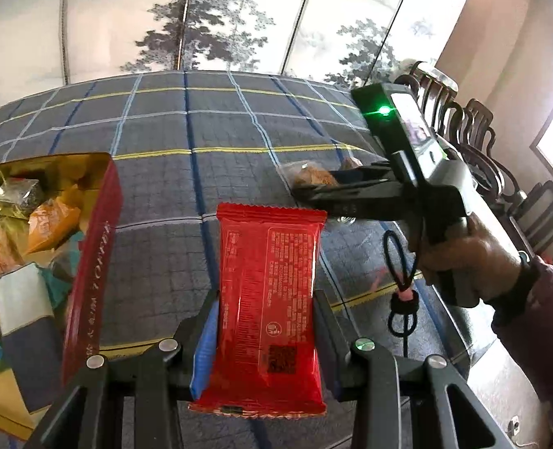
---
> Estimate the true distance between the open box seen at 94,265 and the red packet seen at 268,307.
Around 0.129 m.
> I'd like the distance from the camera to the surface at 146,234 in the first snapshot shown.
Around 0.203 m.
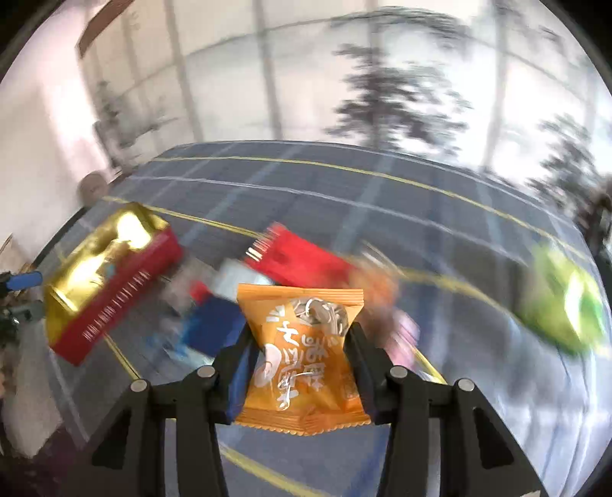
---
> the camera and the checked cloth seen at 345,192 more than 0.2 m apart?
Yes.
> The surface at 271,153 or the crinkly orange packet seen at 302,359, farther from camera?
The surface at 271,153.
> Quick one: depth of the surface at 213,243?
Around 0.296 m.
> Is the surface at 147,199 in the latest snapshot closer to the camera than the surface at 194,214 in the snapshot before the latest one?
No.
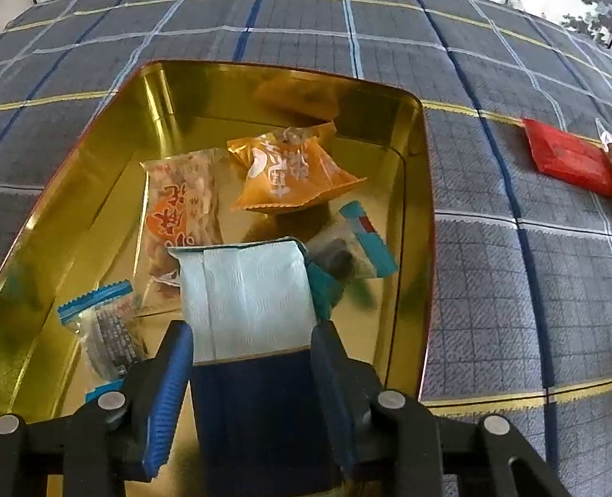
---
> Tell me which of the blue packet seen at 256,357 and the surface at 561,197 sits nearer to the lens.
The blue packet seen at 256,357.
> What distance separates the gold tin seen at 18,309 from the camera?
Around 0.134 m.
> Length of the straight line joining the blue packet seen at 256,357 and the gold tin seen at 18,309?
Around 0.119 m.
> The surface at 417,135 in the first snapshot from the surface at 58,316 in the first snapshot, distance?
Around 0.299 m.
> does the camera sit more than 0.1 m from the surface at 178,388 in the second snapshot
No.
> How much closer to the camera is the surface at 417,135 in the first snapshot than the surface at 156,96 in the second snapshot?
0.832 m.
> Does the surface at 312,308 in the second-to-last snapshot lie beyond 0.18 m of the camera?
No.
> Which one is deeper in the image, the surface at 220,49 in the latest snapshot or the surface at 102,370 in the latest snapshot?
The surface at 220,49 in the latest snapshot.
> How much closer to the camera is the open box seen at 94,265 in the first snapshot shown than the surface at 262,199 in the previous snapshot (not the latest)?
0.212 m.
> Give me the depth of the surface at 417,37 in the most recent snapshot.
Around 0.330 m.
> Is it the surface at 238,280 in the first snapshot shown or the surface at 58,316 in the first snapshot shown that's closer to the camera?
The surface at 238,280 in the first snapshot shown.
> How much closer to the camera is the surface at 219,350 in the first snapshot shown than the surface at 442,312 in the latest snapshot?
0.085 m.
